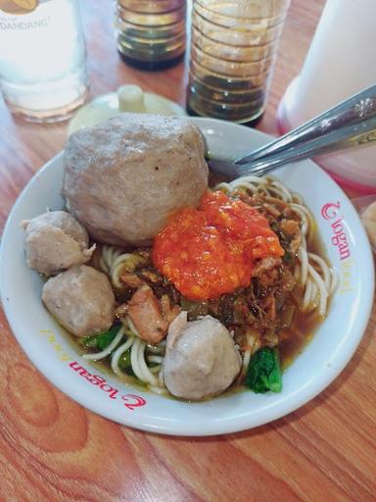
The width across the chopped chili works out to 0.063 metres.
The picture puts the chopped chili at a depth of 0.369 metres.
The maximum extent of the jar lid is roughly 0.071 metres.
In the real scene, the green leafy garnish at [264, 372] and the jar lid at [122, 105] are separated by 0.184 metres, point to point.
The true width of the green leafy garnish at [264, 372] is 0.017 metres.
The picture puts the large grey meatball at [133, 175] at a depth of 0.350 metres.
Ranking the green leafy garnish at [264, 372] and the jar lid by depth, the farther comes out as the jar lid.
